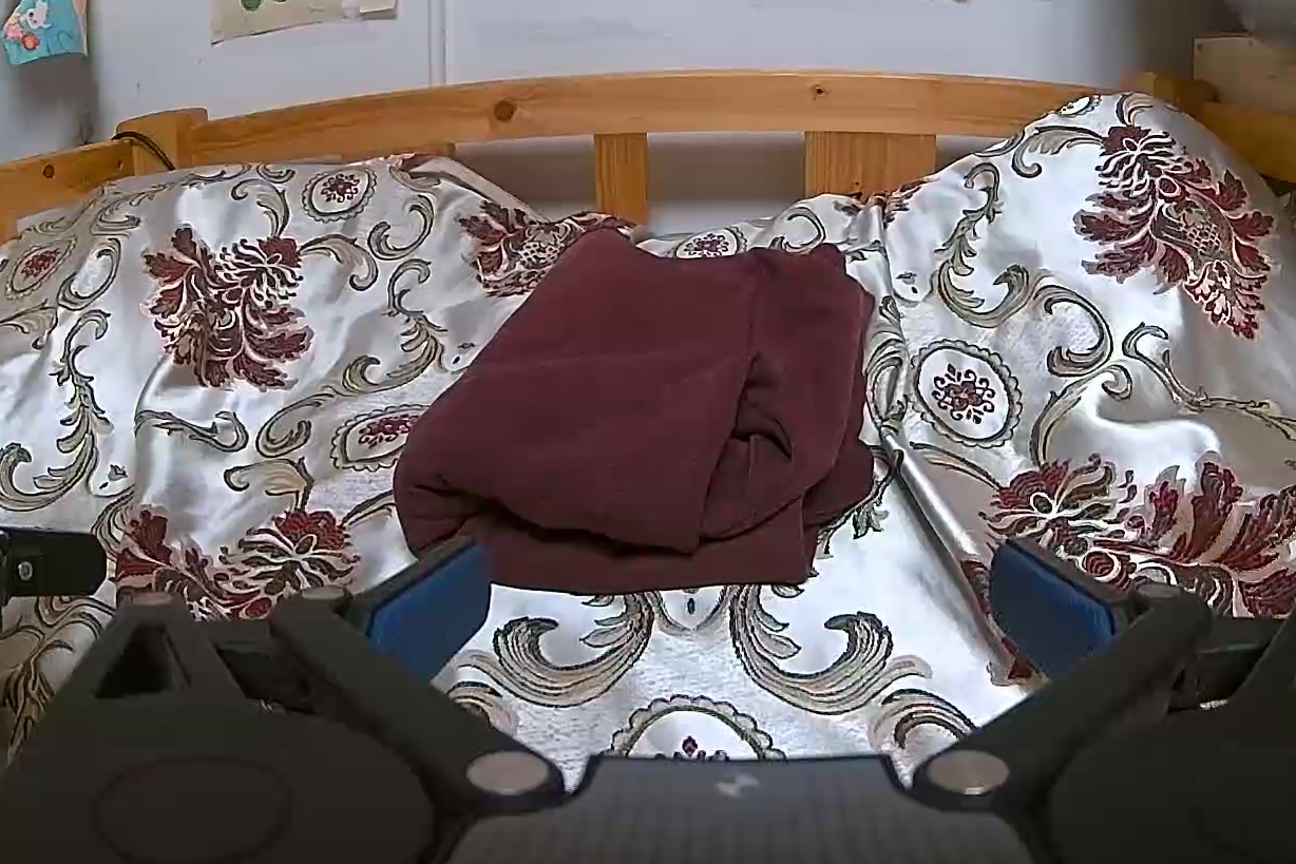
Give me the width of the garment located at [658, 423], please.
Around 7.6 inches

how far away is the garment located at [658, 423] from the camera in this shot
Around 12.7 inches

